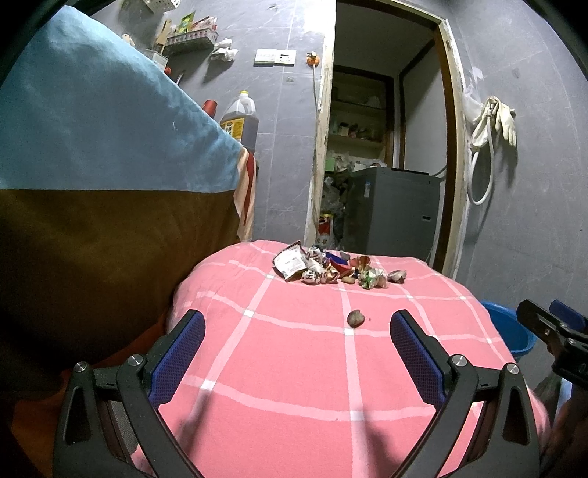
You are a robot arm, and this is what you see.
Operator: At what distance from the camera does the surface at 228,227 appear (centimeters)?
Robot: Roughly 53.8 cm from the viewpoint.
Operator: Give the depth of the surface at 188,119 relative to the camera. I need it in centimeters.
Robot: The depth is 22.2 cm.
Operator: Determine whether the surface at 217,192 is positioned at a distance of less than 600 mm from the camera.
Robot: yes
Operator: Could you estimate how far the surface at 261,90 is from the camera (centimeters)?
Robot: It's 74.5 cm away.
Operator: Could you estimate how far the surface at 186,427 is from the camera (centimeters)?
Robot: Approximately 9.3 cm.
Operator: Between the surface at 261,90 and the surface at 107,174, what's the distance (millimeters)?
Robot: approx 843 mm
